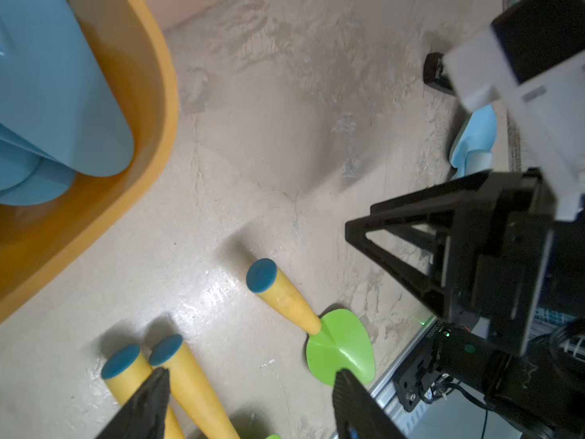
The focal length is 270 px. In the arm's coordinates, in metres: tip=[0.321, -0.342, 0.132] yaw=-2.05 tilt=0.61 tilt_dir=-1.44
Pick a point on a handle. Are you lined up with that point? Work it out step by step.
Handle: at (268, 282)
Spot straight below the gripper: (180, 287)
Error right in the picture: about 0.057 m
Error up in the picture: about 0.001 m
Picture right, in the arm's axes = (cos(yaw), sin(yaw)) = (cos(-2.05), sin(-2.05)) = (-0.461, -0.887)
Picture up, in the arm's axes = (-sin(yaw), cos(yaw)) = (0.887, -0.461)
Move = error right * picture right + error up * picture up = 0.057 * (-0.461, -0.887) + 0.001 * (0.887, -0.461) = (-0.025, -0.051) m
Target = tip + move = (0.321, -0.342) + (-0.025, -0.051) = (0.296, -0.393) m
Length of the move = sqrt((-0.025)^2 + (-0.051)^2) = 0.057 m
Lined up (within 0.02 m)? 0.057 >= 0.02, so no
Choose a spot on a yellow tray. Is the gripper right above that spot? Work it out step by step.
Yellow tray: at (34, 240)
Spot straight below the gripper: (180, 287)
Error right in the picture: about -0.076 m
Error up in the picture: about 0.042 m
Picture right, in the arm's axes = (cos(yaw), sin(yaw)) = (cos(-2.05), sin(-2.05)) = (-0.461, -0.887)
Picture up, in the arm's axes = (-sin(yaw), cos(yaw)) = (0.887, -0.461)
Move = error right * picture right + error up * picture up = -0.076 * (-0.461, -0.887) + 0.042 * (0.887, -0.461) = (0.072, 0.048) m
Target = tip + move = (0.321, -0.342) + (0.072, 0.048) = (0.393, -0.294) m
Length of the move = sqrt(0.072^2 + 0.048^2) = 0.087 m
Lined up (within 0.02 m)? 0.087 >= 0.02, so no
